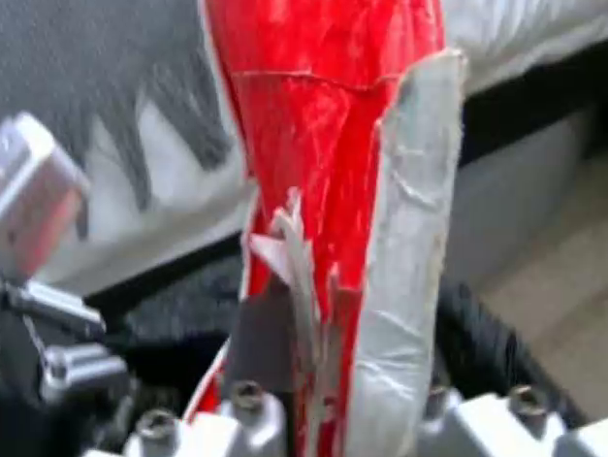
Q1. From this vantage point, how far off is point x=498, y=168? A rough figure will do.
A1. 87 centimeters

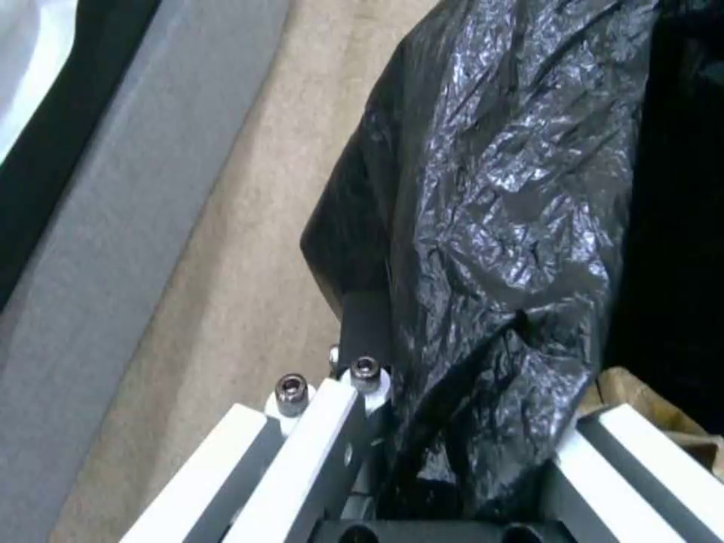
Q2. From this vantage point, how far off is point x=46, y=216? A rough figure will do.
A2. 32 centimeters

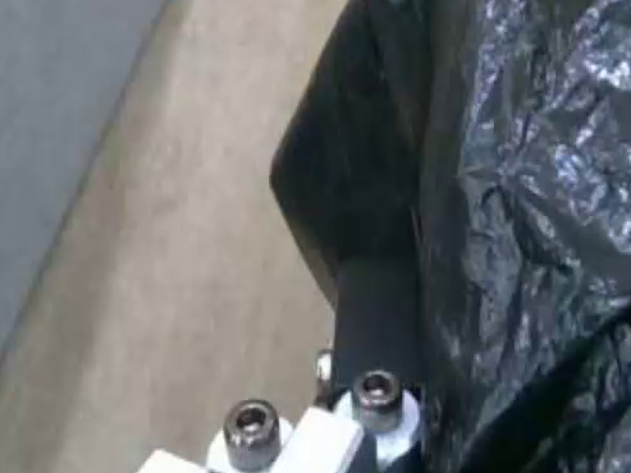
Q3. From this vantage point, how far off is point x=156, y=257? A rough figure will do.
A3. 52 centimeters

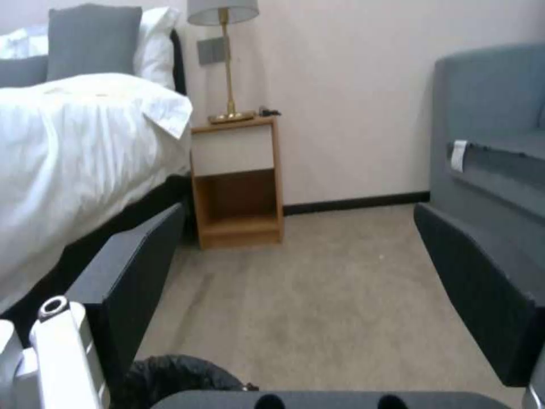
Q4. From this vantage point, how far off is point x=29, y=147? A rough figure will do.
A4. 51 centimeters

